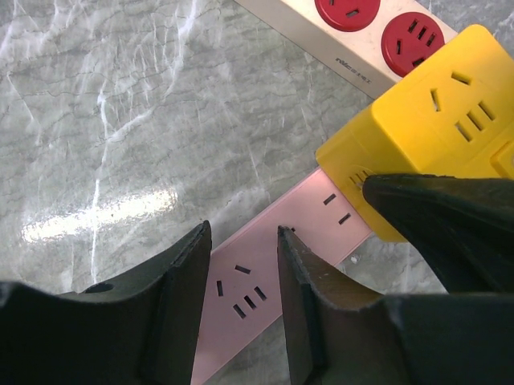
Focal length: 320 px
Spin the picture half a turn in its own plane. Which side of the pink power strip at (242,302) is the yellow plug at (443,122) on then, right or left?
left

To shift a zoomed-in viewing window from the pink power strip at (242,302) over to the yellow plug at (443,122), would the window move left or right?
right

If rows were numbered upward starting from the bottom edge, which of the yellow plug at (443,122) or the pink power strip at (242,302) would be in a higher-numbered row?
the yellow plug

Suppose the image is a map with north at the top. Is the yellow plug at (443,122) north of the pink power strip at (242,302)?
yes

